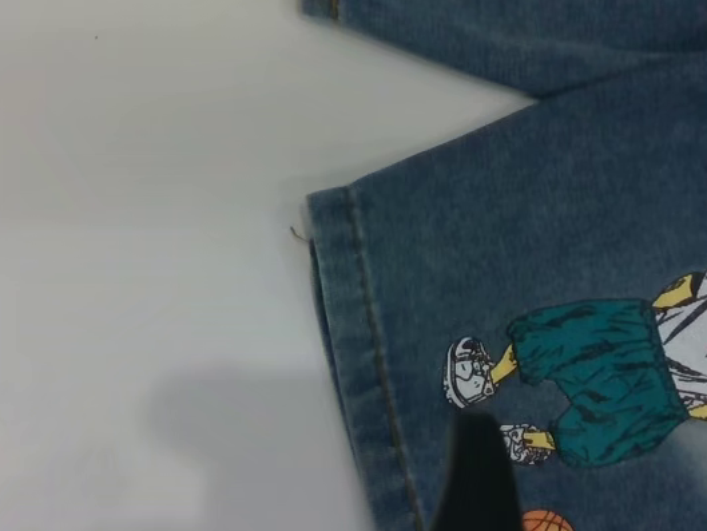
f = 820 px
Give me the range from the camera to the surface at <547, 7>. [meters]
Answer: 0.320 m
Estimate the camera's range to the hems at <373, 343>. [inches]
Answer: 11.3 in
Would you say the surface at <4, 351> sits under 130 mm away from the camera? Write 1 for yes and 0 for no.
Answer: 0
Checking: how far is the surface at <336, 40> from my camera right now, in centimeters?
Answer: 32.1 cm
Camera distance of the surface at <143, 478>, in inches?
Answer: 10.8 in
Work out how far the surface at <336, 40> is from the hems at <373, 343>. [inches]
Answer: 4.7 in
